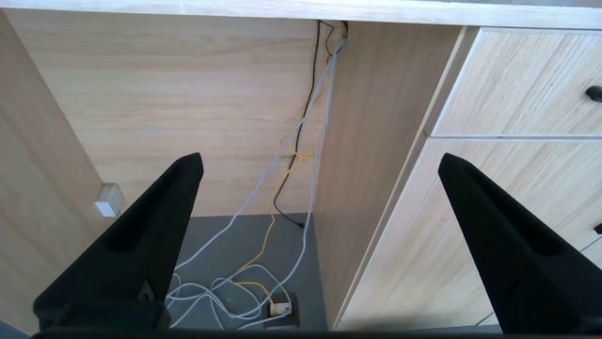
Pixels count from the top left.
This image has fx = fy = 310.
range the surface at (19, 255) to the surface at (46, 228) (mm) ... 90
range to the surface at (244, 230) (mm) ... 1220
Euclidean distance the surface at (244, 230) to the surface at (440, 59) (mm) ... 1015
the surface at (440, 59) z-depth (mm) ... 332
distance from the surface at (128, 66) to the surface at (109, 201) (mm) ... 470
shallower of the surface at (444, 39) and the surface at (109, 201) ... surface at (444, 39)
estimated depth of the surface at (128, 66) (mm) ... 805
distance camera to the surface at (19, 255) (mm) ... 744
